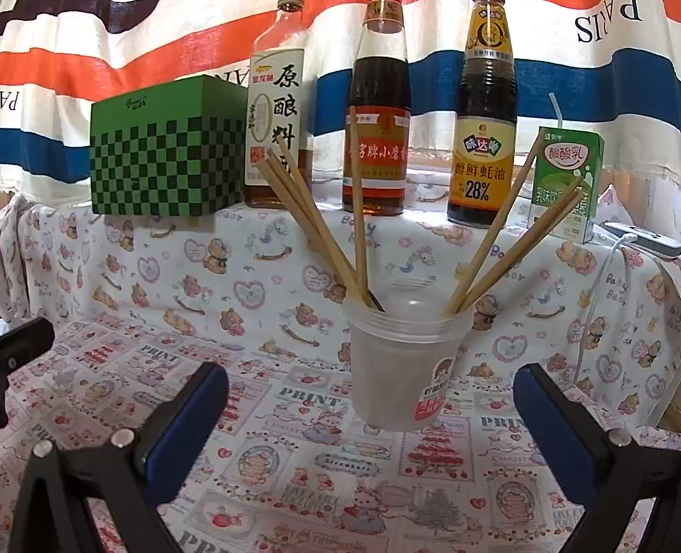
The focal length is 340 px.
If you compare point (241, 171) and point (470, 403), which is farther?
point (241, 171)

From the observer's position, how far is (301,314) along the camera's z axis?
0.325 meters

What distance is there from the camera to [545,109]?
0.894 feet

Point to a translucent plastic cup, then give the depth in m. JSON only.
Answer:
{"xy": [402, 364], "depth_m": 0.214}

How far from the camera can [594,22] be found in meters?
0.203

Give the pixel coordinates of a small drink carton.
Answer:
(563, 179)

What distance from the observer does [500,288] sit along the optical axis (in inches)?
10.86

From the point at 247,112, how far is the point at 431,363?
28.6 centimetres

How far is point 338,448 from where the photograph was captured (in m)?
0.223

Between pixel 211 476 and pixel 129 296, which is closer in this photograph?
pixel 211 476

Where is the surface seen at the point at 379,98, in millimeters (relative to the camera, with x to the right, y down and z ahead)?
(33, -162, 275)

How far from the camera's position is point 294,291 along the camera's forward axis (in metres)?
0.319

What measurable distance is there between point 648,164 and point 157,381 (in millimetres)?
478

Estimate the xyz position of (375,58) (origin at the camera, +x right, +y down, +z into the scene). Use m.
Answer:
(0.029, -0.204, 0.267)

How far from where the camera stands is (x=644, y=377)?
10.54 inches

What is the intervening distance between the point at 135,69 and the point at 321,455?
485mm

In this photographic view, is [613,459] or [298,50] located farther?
[298,50]

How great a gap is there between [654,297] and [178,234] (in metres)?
0.504

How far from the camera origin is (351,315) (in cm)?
22.8
